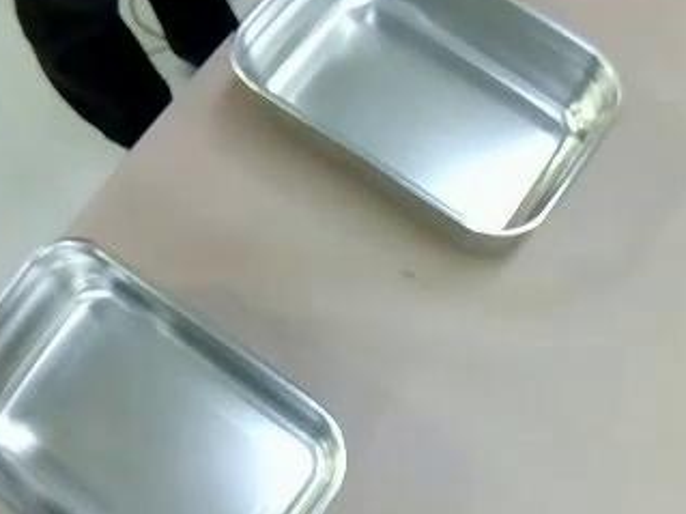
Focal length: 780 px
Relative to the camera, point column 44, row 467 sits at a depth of 37.4 centimeters.
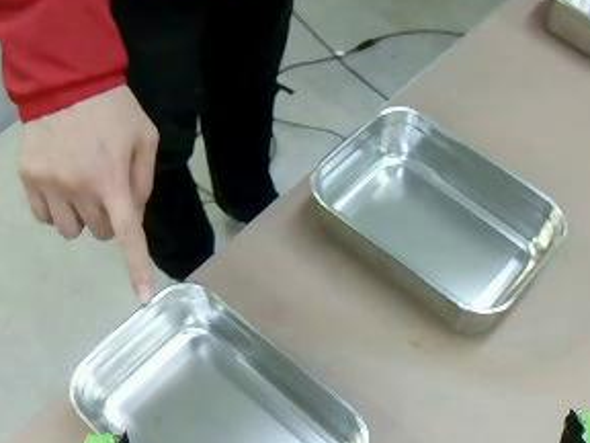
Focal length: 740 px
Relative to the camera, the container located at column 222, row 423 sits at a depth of 51.7 centimeters.
